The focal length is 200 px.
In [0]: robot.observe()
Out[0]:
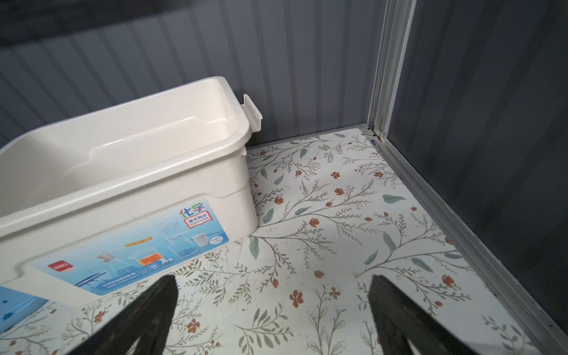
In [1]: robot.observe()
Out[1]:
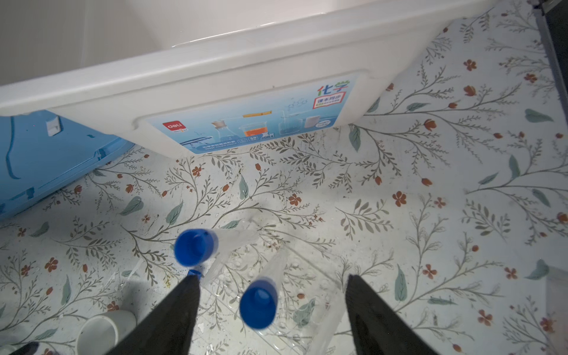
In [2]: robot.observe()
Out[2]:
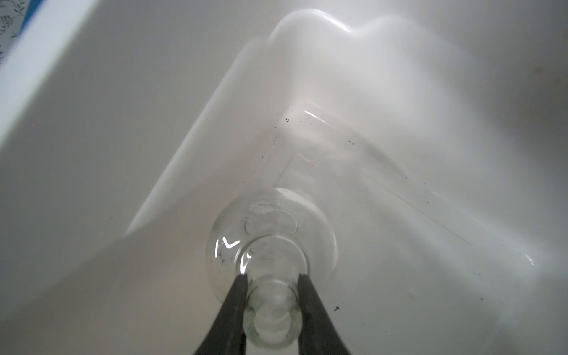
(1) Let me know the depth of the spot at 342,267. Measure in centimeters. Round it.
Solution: 20 cm.
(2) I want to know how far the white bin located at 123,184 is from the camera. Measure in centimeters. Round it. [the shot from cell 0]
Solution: 17 cm.
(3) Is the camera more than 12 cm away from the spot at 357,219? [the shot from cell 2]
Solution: Yep.
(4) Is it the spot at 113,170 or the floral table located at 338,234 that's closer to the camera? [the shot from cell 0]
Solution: The floral table located at 338,234.
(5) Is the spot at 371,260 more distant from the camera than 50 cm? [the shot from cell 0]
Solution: Nope.
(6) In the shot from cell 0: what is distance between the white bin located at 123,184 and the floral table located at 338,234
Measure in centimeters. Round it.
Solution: 26 cm.
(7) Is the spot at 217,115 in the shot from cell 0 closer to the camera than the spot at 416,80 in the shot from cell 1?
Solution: Nope.
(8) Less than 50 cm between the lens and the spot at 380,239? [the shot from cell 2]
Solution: Yep.
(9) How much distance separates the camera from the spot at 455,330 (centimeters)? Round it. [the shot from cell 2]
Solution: 19 cm.
